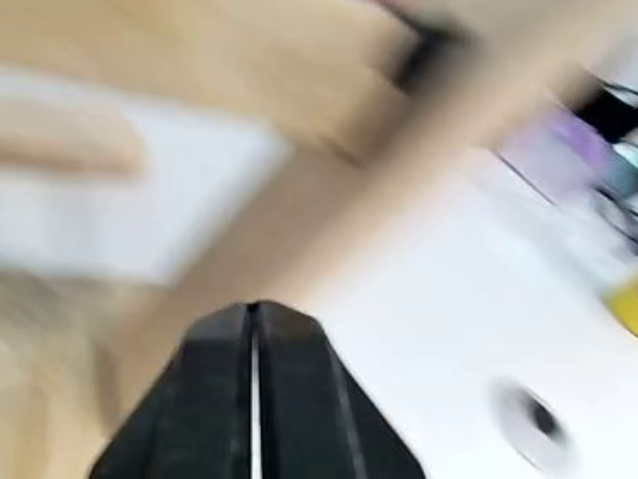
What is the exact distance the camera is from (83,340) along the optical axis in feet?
0.58

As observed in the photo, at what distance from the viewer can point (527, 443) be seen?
0.30 metres

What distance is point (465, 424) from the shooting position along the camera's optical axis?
282 mm

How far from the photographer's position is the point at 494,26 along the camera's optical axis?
0.373 feet

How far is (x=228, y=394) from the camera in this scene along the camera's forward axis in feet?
0.22

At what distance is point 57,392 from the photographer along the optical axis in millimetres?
156

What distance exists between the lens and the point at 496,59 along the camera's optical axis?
114mm

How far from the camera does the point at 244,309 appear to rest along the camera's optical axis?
0.09m

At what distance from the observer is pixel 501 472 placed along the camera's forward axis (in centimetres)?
27.0

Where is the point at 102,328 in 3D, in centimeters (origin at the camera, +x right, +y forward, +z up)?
(-8.2, 18.6, -3.3)
